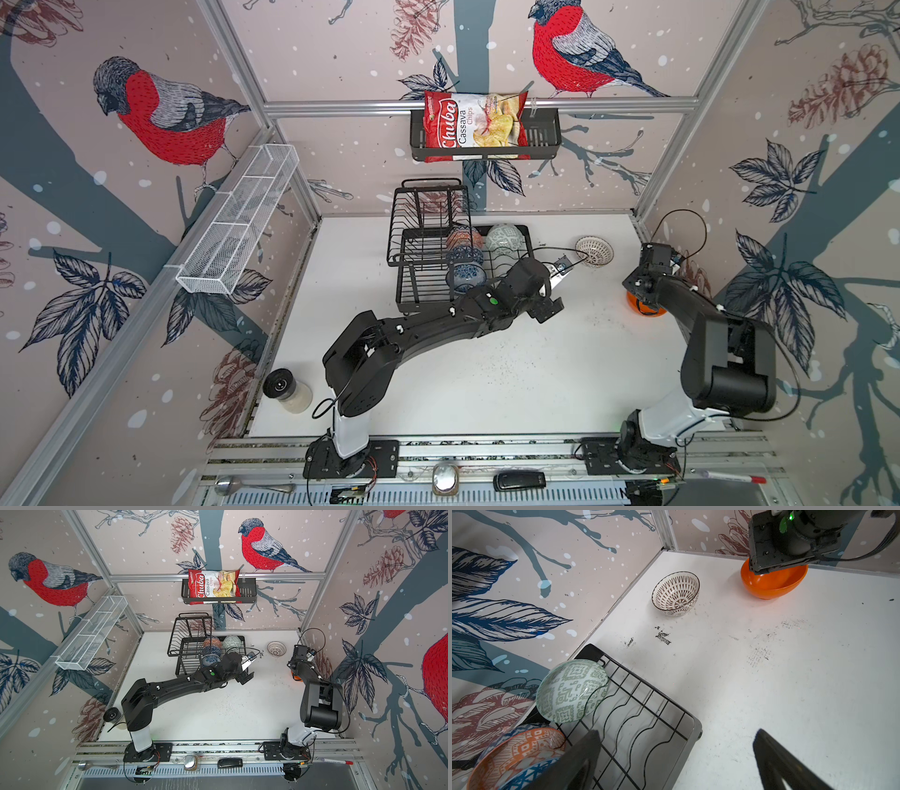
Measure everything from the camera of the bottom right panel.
Question: Please estimate how far the black dish rack located at [646, 728] lies ahead of the gripper tips along its pointing axis. [mm]
Answer: about 130mm

Question: If the end effector travels 350mm straight along where it's pointed, does it stop short of the grey-white bowl located at [572, 690]? Write 1 for yes and 0 for no.
Answer: 0

Question: What's the left-right separation from the fingertips to the grey-white bowl located at [572, 690] (mm)?
Answer: left by 216mm

Question: What lateral offset do the fingertips have to make up to be aligned with the black dish rack located at [646, 728] (mm)?
Answer: left by 50mm

